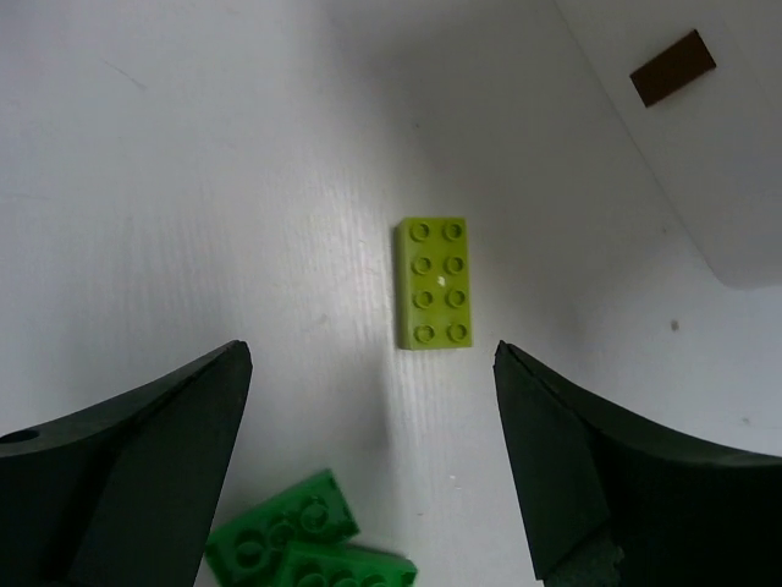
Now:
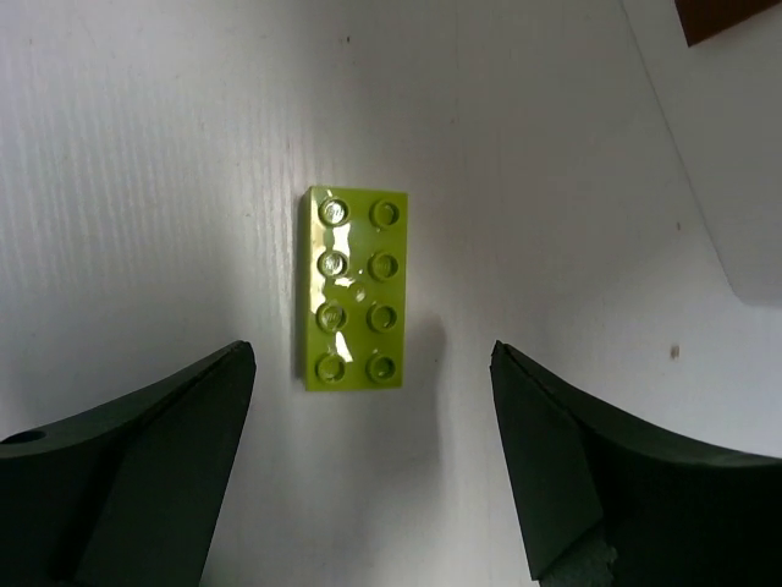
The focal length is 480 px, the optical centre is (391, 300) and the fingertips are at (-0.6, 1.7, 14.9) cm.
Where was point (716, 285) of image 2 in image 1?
[702, 273]
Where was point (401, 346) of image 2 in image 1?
[469, 317]
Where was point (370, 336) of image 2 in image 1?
[449, 311]
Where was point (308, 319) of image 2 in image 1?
[408, 301]
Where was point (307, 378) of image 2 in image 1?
[409, 339]
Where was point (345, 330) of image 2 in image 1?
[432, 307]
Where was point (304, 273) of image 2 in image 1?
[403, 272]
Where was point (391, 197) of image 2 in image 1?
[455, 221]
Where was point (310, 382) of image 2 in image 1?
[412, 342]
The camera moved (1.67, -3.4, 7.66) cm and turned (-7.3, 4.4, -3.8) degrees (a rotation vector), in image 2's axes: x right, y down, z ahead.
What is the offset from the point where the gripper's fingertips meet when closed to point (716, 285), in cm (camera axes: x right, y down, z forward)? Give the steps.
Match in image 1: (702, 273)
Lens distortion: small
Corrected for the turn = (702, 273) rotated by (7.3, -4.4, 3.8) degrees = (658, 232)
Shift in x = 658 - 716 = -58 px
Pixels from centre = 658 - 391 = 267 px
Depth = (focal length * move right - pixels from centre * move ahead) / shift = (480 * 1.67 - 267 * 7.66) / (-58) = (801.6 - 2045.22) / (-58) = -1243.62 / (-58) = 21.4 cm
Right of the camera ≈ 14.7 cm
Down from the camera ≈ -0.7 cm
From the fingertips = (right, down, depth) - fingertips = (14.7, -0.7, 21.4) - (-0.6, 1.7, 14.9) = (15.3, -2.4, 6.5) cm
Between the fingers? no
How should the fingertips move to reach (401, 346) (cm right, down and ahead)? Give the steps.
Match in image 1: (469, 317)
Lens distortion: small
Corrected for the turn = (469, 317) rotated by (7.3, -4.4, 3.8) degrees = (432, 260)
Shift in y = 260 - 346 = -86 px
Pixels from centre = 260 - 300 = -40 px
Depth = (focal length * move down - pixels from centre * move ahead) / shift = (480 * (-3.4) - (-40) * 7.66) / (-86) = (-1632 - (-306.4)) / (-86) = -1325.6 / (-86) = 15.4 cm
Right of the camera = (x - centre x) * depth / focal length = (401 - 391) * 15.4 / 480 = 0.3 cm
Down from the camera = (y - centre y) * depth / focal length = (346 - 300) * 15.4 / 480 = 1.5 cm
From the fingertips = (right, down, depth) - fingertips = (0.3, 1.5, 15.4) - (-0.6, 1.7, 14.9) = (0.9, -0.2, 0.5) cm
Between the fingers? yes
